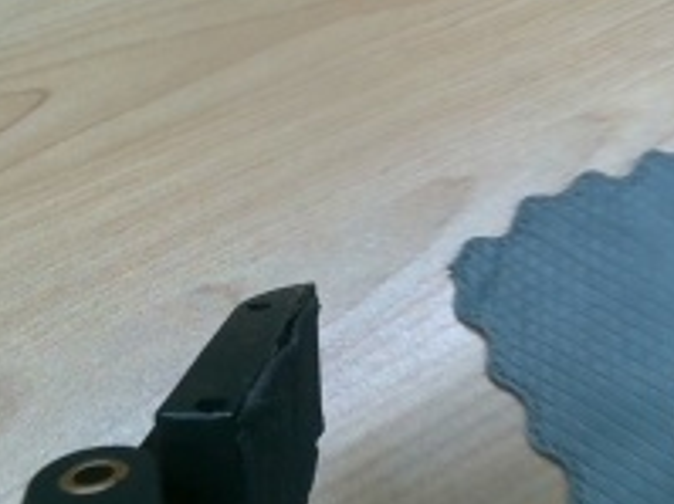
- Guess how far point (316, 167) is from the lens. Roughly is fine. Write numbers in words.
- Fifteen centimetres
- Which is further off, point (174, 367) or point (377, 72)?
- Point (377, 72)
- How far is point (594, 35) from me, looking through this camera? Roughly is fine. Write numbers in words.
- Sixteen centimetres
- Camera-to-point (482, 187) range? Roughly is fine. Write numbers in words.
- Fifteen centimetres
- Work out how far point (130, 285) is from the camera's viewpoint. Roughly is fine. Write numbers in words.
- Fourteen centimetres
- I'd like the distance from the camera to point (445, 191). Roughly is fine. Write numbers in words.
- Fifteen centimetres
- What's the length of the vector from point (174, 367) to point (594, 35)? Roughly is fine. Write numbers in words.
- Eleven centimetres
